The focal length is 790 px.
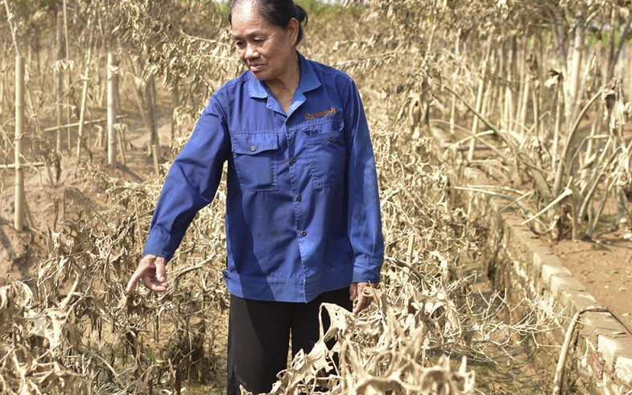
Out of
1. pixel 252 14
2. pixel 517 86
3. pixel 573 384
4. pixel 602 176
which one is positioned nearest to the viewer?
pixel 252 14

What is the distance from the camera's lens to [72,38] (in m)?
12.9

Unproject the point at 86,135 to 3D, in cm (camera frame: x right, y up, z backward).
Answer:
(-227, 61, -766)

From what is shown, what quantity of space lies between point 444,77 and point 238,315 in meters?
4.28

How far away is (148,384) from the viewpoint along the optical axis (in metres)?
2.87

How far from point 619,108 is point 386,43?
3.76m

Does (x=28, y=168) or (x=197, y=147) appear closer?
(x=197, y=147)

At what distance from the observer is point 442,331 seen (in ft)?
7.73

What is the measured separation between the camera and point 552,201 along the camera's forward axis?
5405 millimetres

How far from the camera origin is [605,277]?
498cm

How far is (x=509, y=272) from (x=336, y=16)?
41.8 ft

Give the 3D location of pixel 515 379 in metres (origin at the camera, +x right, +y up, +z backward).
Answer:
(1.11, -1.02, -4.46)

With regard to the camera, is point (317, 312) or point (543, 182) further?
point (543, 182)

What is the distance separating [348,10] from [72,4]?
21.7ft

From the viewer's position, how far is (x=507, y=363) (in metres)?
4.08

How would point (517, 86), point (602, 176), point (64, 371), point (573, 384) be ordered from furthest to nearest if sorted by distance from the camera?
point (517, 86)
point (602, 176)
point (573, 384)
point (64, 371)

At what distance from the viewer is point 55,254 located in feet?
8.32

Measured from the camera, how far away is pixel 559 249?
5.48 meters

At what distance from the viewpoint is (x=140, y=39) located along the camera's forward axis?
18.6ft

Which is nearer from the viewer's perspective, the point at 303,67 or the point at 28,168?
the point at 303,67

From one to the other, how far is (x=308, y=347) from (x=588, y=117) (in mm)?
13634

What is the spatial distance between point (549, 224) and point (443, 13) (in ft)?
9.96

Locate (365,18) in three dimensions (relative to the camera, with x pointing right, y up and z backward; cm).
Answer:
(61, 219, -962)
